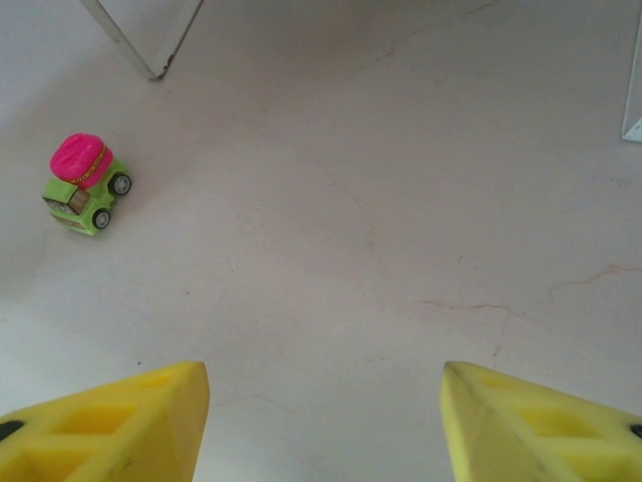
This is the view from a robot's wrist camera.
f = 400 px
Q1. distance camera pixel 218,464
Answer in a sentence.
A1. From the lens, pixel 218,464 is about 7.0 inches away.

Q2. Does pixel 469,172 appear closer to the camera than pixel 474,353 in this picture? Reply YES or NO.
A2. NO

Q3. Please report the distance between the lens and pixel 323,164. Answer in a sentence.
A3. Along the camera's viewing axis, pixel 323,164 is 8.6 inches out.

